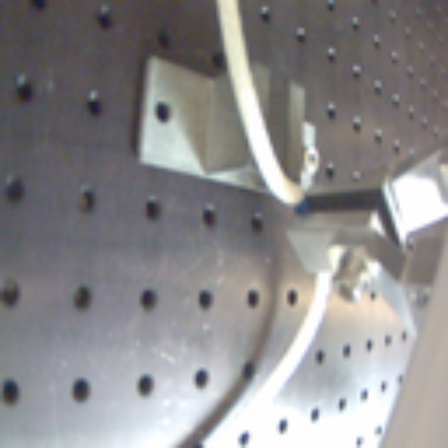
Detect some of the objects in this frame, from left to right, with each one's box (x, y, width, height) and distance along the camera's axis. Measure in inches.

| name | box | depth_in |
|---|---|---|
| metal block | [140, 56, 175, 136] | 5.2 |
| white cable | [206, 273, 126, 175] | 6.2 |
| white cable | [217, 0, 87, 206] | 4.5 |

